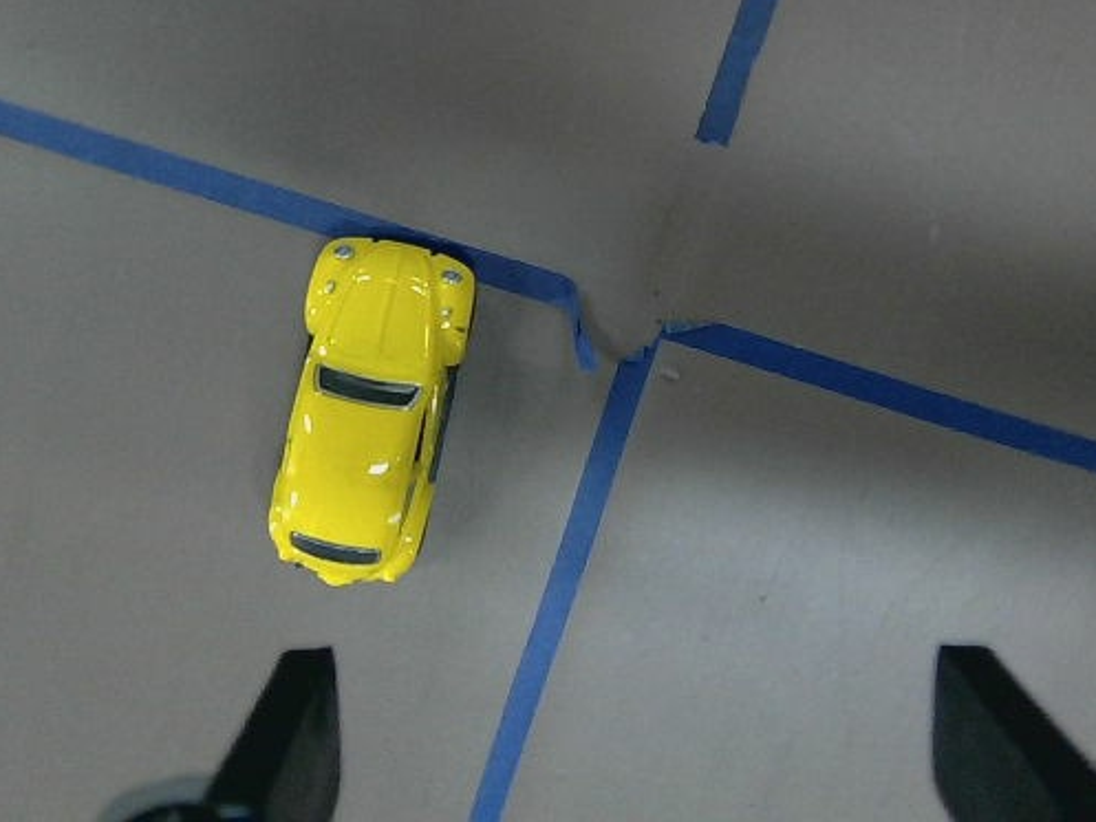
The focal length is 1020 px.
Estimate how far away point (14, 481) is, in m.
0.32
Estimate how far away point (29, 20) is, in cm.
29.7
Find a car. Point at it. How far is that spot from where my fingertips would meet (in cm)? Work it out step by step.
Where the fingertips would meet: at (640, 663), depth ≈ 16.0 cm
Car: at (387, 303), depth ≈ 29.1 cm
Ahead = object depth − fingertip depth = 29.1 − 16.0 = 13.1 cm
Right of the fingertips ≈ -6.3 cm
Down from the fingertips ≈ -5.5 cm
Straight-line distance = √(ahead² + right² + down²) = √(13.1² + (-6.3)² + (-5.5)²) = 15.5 cm
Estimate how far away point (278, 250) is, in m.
0.31
